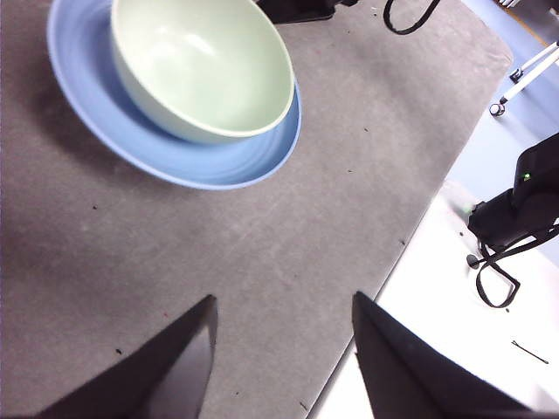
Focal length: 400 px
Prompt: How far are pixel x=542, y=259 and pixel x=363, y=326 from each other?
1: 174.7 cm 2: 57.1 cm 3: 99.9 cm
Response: 2

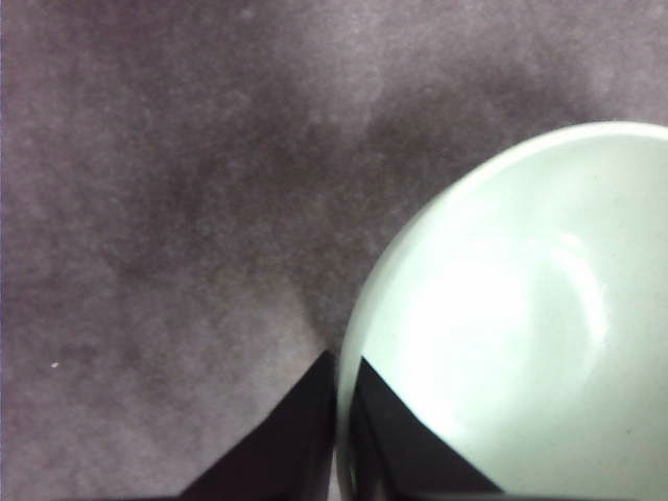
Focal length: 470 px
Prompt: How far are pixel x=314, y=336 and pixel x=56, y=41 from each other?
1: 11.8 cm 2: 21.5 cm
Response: 1

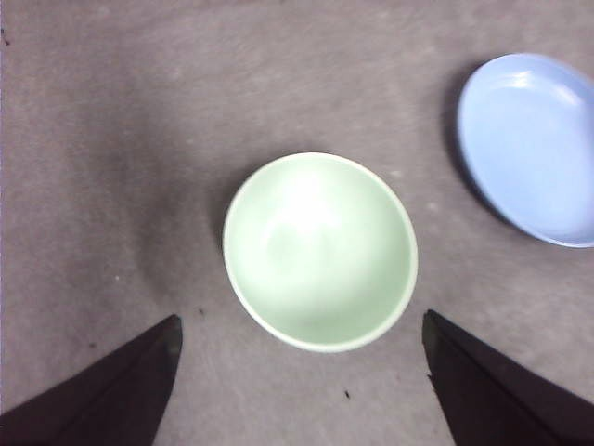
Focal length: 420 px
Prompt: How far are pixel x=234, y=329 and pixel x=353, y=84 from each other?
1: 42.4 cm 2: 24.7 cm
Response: 2

